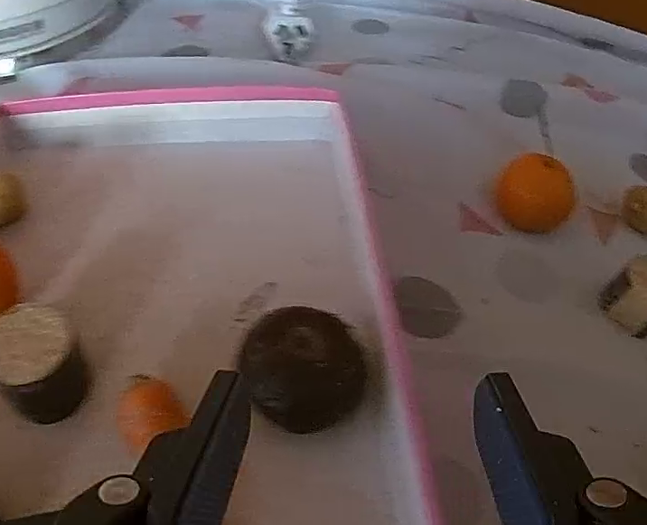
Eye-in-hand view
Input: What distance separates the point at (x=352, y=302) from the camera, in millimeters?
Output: Approx. 219 mm.
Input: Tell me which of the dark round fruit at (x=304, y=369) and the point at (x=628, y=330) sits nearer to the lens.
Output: The dark round fruit at (x=304, y=369).
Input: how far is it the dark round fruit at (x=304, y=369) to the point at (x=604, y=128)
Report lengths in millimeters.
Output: Approx. 278 mm.
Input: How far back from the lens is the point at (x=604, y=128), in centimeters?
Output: Approx. 32.9 cm.
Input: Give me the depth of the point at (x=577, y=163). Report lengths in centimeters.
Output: Approx. 31.2 cm.
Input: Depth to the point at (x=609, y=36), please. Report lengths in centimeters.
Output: Approx. 42.4 cm.
